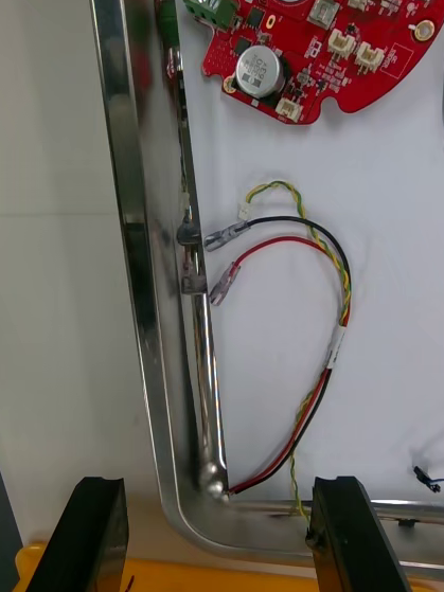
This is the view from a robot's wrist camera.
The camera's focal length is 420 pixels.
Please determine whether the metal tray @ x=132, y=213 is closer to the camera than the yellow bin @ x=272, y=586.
yes

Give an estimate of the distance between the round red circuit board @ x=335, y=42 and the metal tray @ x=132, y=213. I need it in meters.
0.095 meters

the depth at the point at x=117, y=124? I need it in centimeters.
15.0 centimeters

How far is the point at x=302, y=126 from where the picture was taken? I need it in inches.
6.6 inches

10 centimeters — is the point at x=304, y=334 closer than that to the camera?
no

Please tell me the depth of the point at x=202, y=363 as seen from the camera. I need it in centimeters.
21.6 centimeters

